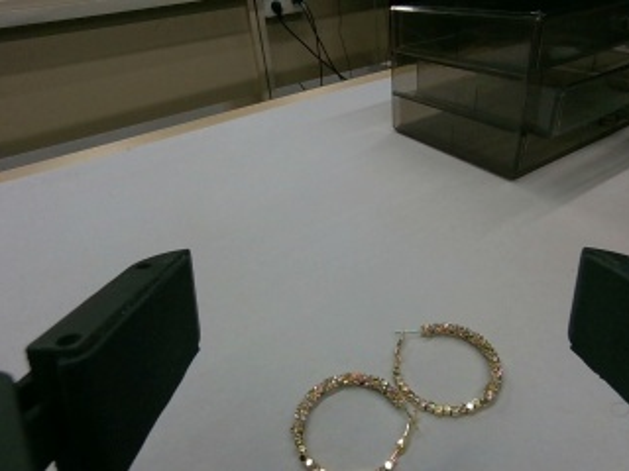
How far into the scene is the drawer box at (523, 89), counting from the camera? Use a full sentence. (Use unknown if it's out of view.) In camera coordinates, the drawer box at (523, 89) has a depth of 25.6 centimetres.
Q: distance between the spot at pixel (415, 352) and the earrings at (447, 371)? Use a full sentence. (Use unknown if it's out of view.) Taking depth into account, the spot at pixel (415, 352) and the earrings at (447, 371) are 1.6 centimetres apart.
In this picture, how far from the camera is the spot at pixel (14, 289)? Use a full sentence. The spot at pixel (14, 289) is at a depth of 25.9 centimetres.
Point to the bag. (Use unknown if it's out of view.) unknown
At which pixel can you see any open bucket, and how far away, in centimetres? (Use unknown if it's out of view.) unknown
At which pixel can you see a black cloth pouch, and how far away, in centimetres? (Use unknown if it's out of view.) unknown
